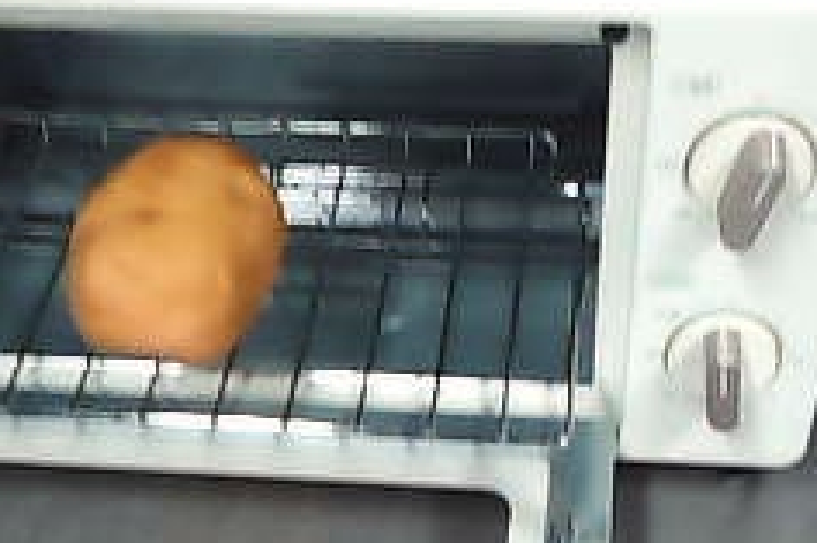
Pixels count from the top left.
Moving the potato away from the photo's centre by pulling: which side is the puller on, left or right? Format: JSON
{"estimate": "left"}
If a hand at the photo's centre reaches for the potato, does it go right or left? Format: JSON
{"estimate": "left"}
